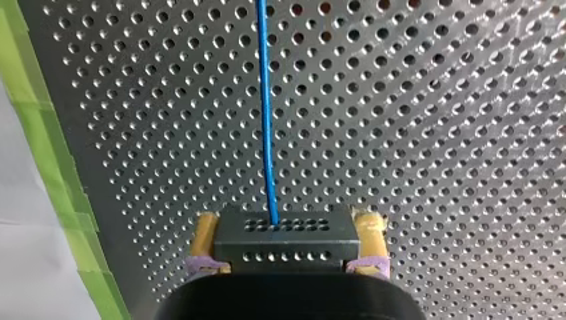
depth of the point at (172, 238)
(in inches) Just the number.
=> 16.9
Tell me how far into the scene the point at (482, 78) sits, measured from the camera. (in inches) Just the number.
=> 11.6
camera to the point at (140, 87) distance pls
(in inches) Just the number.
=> 13.1
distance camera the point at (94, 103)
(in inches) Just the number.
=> 13.7
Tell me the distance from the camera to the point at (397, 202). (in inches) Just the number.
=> 14.4
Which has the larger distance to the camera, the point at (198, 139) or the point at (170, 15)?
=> point at (198, 139)
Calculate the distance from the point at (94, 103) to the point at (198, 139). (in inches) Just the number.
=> 3.7
